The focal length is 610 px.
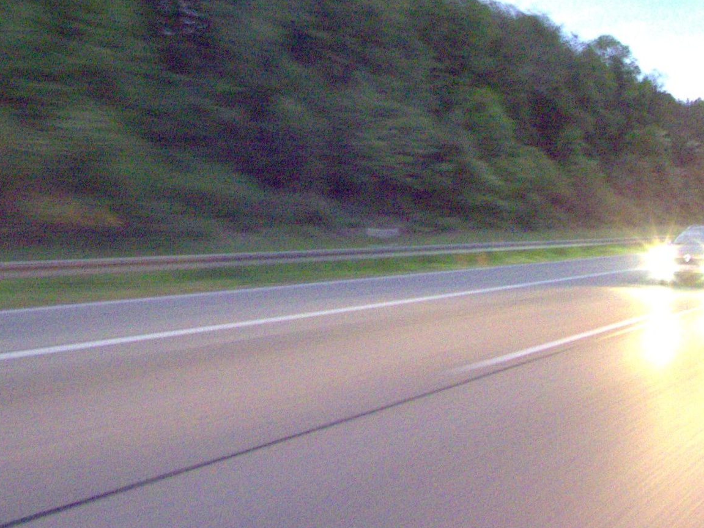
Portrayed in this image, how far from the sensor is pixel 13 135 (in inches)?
760

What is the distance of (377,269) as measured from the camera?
18407 mm

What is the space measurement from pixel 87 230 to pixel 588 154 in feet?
169

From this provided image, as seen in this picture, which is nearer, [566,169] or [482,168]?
[482,168]

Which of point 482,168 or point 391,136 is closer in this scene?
point 391,136

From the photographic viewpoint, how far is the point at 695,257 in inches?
628

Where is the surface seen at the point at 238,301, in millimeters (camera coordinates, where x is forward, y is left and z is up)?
(11591, 2182, -693)

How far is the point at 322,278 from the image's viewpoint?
1627cm

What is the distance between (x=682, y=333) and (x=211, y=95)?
91.0ft

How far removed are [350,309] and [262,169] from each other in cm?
2233

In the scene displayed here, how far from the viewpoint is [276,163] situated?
32.6 metres

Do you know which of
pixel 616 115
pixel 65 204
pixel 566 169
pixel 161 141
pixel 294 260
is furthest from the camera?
pixel 616 115

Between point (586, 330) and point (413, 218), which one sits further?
point (413, 218)

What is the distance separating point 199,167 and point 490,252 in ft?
46.7

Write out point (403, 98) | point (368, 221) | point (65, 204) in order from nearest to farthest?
point (65, 204)
point (368, 221)
point (403, 98)

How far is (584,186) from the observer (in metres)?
56.7

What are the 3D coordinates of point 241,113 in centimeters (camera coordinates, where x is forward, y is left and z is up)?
(3045, 566, 744)

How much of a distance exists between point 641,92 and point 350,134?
173ft

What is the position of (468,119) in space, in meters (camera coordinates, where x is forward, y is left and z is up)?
(49.49, -9.20, 11.15)

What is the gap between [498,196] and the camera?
4002 centimetres

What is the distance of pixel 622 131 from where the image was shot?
78164mm

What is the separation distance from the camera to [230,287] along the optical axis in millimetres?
13926

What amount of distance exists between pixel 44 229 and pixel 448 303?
50.9ft
